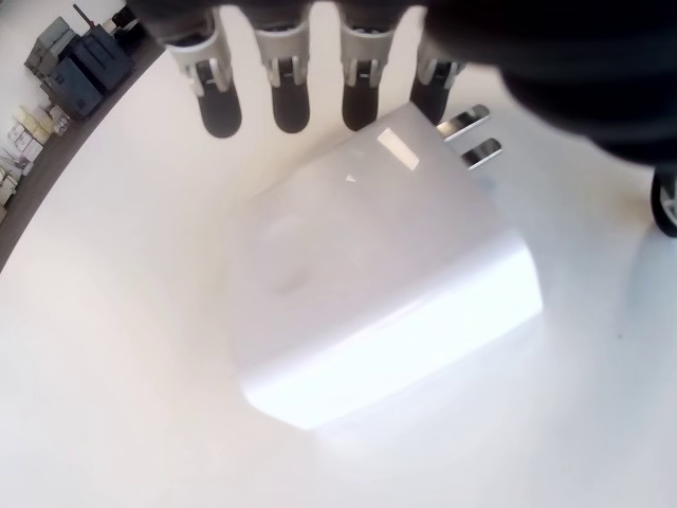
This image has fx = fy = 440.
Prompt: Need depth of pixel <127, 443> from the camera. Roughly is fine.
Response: It's roughly 12 centimeters from the lens.

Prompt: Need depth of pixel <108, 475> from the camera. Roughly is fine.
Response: It's roughly 12 centimeters from the lens.

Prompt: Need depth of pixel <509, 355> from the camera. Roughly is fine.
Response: It's roughly 8 centimeters from the lens.

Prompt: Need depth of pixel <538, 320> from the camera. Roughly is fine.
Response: It's roughly 8 centimeters from the lens.

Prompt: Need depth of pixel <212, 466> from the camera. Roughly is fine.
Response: It's roughly 10 centimeters from the lens.

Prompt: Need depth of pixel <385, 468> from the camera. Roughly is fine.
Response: It's roughly 8 centimeters from the lens.

